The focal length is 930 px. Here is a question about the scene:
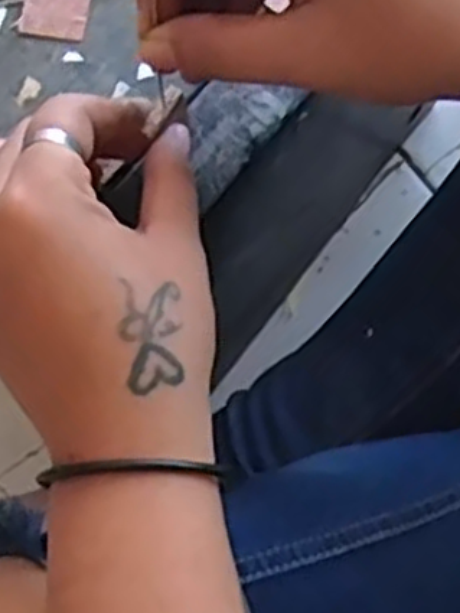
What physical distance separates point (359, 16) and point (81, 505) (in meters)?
0.151

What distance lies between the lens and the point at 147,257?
10.69 inches

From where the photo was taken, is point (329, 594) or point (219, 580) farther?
point (329, 594)

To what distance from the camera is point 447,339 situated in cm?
41.1

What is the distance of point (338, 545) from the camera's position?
34.3cm

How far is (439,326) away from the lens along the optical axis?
0.412 meters

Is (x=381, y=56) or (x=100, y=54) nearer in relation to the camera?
(x=381, y=56)

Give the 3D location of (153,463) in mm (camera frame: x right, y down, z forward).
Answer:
(-21, 43, 257)

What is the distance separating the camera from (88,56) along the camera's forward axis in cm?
34.6

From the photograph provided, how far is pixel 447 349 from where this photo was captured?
0.411 m

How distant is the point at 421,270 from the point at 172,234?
0.530 ft

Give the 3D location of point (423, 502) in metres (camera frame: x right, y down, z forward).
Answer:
(0.077, 0.079, 0.371)

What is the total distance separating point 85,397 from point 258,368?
0.242 meters

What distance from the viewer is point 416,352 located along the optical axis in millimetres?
417

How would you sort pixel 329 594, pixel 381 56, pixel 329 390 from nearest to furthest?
pixel 381 56 < pixel 329 594 < pixel 329 390

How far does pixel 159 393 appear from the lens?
0.850ft

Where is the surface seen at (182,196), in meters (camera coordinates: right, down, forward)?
(-0.015, -0.034, 0.295)

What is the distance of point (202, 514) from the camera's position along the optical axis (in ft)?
0.854

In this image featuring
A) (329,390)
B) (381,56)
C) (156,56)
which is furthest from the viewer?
(329,390)

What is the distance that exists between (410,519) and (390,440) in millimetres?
59

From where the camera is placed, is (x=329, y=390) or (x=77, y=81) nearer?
(x=77, y=81)

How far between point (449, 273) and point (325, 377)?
0.243ft

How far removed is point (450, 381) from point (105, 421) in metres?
0.204
